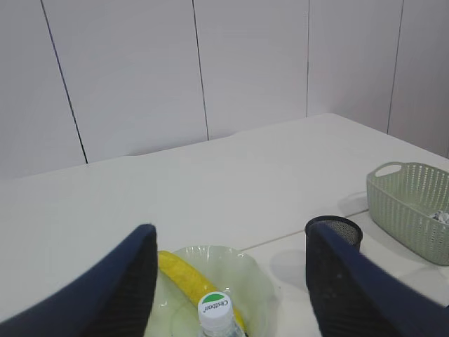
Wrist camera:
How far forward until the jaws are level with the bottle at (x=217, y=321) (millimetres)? 137
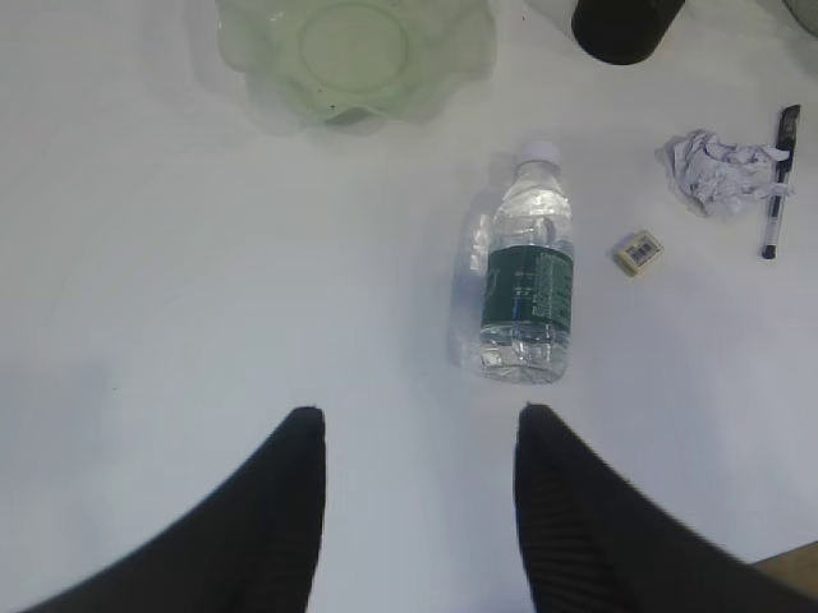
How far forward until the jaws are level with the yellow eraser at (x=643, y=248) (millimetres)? 356
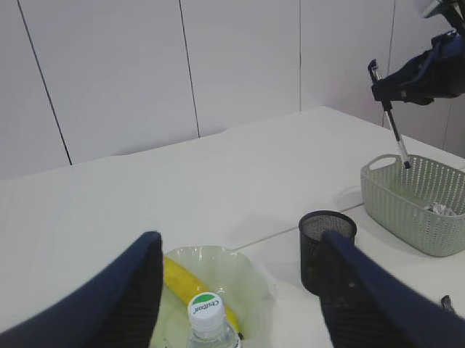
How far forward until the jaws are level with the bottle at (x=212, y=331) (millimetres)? 141
